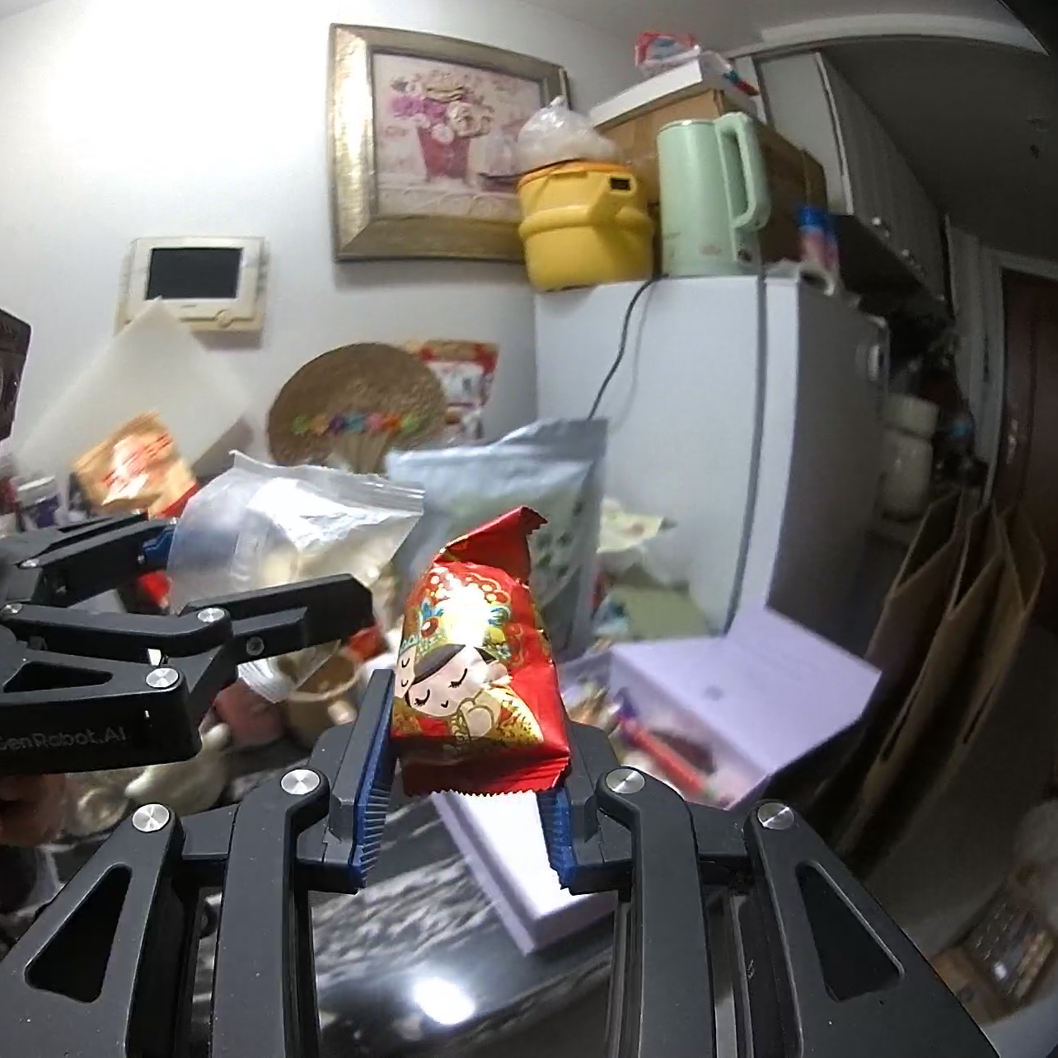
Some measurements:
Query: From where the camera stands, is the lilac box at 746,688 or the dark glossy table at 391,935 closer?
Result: dark glossy table
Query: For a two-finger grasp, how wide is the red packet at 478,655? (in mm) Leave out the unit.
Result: 32
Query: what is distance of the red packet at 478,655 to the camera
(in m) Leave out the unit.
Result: 0.10
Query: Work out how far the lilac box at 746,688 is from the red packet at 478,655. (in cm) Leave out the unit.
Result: 47
